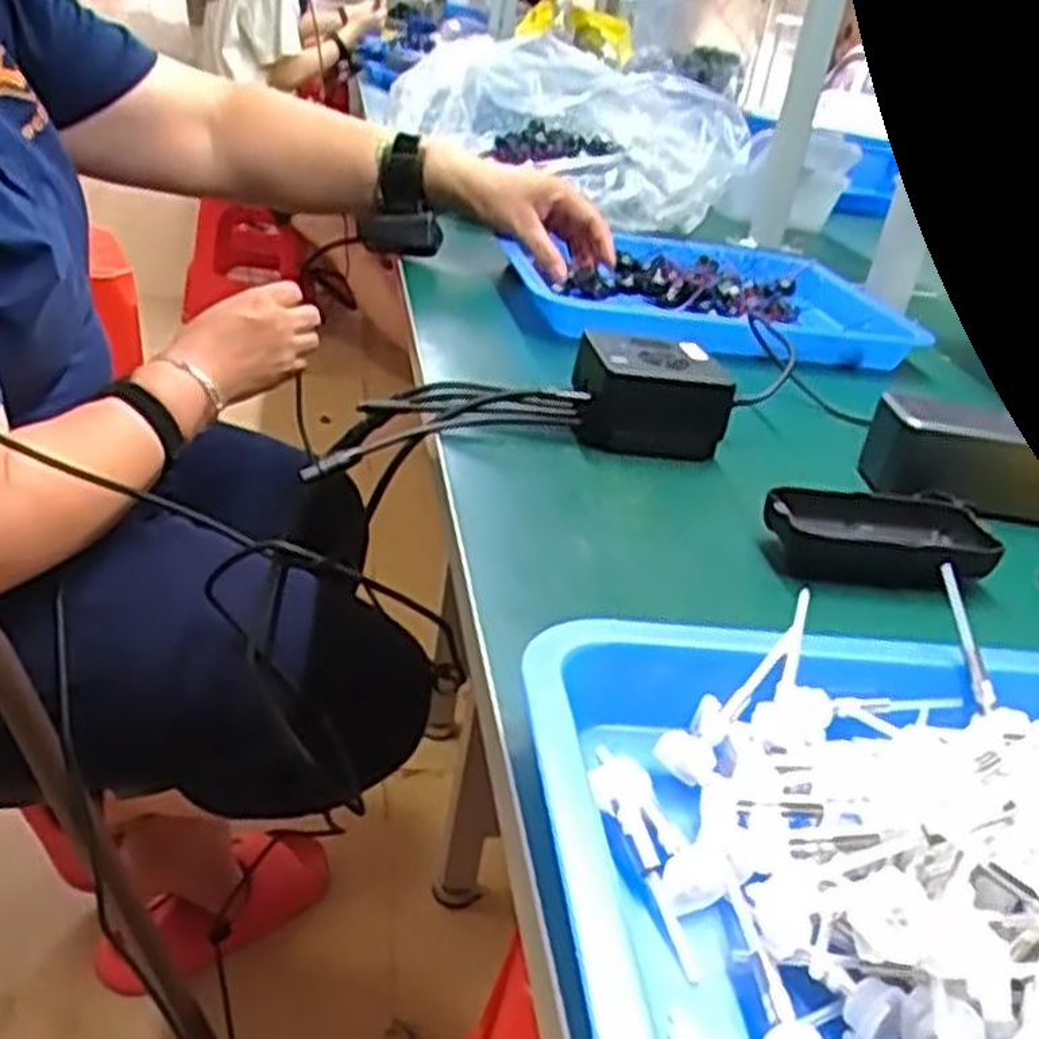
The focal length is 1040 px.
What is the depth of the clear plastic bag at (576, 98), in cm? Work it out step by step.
Edge pixels: (429, 52), (726, 186)
Actual span ≈ 36.0 cm
Apparent span = sqrt((726 - 429)^2 + (186 - 52)^2) = 326 px
Distance from the camera = focal length * actual span / apparent span = 1040 * 36.0 / 326 = 114.8 cm
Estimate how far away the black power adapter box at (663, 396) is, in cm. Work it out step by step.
Edge pixels: (573, 389), (736, 389)
Actual span ≈ 9.5 cm
Apparent span = 736 - 573 = 163 px
Distance from the camera = focal length * actual span / apparent span = 1040 * 9.5 / 163 = 60.6 cm
